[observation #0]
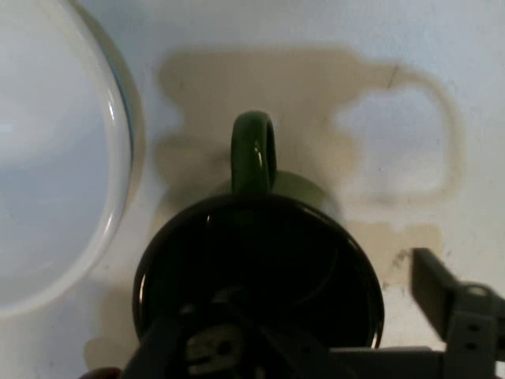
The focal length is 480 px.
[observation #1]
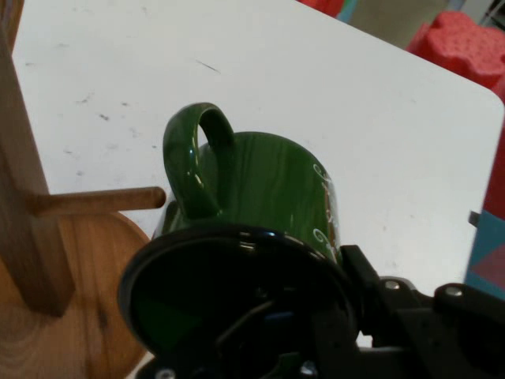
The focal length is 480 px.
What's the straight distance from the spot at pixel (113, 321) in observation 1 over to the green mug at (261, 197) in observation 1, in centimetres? 22.1
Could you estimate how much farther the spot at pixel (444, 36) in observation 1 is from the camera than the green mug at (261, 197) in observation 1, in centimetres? 72.2
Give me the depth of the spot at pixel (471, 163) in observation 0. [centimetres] 22.2
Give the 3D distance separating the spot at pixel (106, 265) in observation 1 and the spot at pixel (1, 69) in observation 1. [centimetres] 21.1
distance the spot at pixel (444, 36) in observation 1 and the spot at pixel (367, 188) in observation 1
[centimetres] 56.9
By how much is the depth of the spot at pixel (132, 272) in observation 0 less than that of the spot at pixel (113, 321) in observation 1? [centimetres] 7.4
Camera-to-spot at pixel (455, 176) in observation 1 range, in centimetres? 47.1
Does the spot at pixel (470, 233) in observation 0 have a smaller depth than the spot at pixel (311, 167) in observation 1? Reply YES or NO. NO.
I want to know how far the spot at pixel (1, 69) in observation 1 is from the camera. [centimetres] 16.6
